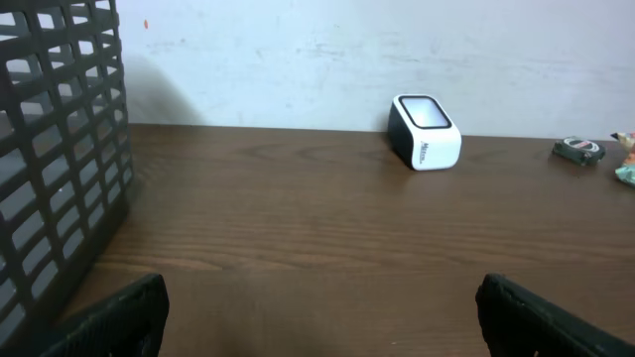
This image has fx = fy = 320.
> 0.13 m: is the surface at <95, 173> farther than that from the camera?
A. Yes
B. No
A
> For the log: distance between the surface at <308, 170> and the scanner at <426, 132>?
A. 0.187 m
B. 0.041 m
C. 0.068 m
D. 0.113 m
A
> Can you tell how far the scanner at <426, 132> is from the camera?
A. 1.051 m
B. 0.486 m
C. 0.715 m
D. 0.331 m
B
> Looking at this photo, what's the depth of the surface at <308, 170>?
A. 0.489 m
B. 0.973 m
A
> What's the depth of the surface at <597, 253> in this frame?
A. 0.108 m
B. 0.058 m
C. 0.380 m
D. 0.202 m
C
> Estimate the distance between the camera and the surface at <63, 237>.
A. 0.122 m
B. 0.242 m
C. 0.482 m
B
